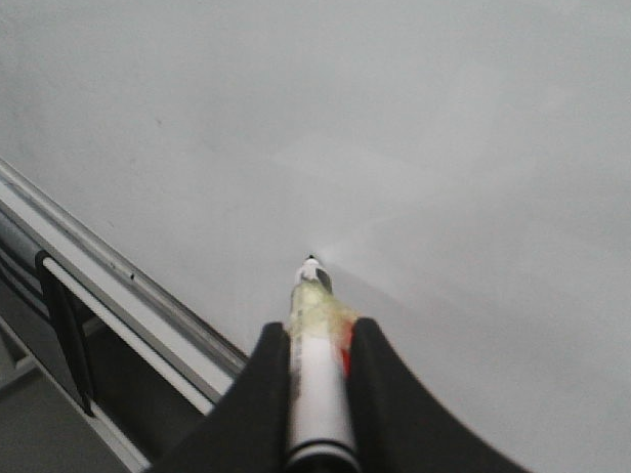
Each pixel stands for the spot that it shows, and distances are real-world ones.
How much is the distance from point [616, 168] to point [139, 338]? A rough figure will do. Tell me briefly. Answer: About 16 inches apart.
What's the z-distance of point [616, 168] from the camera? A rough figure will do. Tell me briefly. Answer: 5 inches from the camera.
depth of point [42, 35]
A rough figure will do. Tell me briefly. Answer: Somewhere near 11 inches.
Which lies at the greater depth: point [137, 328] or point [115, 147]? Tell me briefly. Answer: Point [137, 328] is further away.
